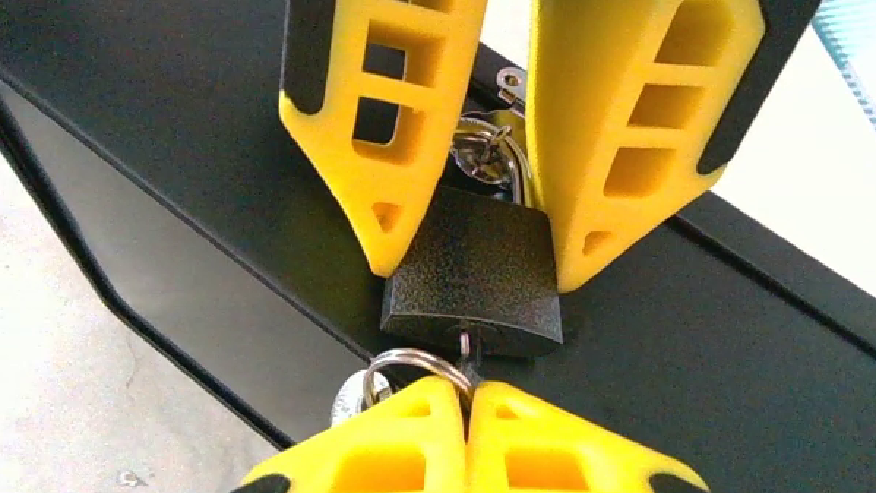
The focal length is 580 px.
Follow the gripper's pointing line: does it get within 40 mm of the black box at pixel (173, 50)? Answer: No
My fingers vs the padlock: how far apart, left to right in mm? No need to be exact. Just the number. Use signs: + is right. Answer: +1
Estimate the distance from the fingertips to the key. In mm, please. No need to be exact. Just the number. Answer: 12
If the hand keeps moving straight where it points, how far until the fingertips are level with the padlock in mm? No need to be exact. Just the number. Answer: 18
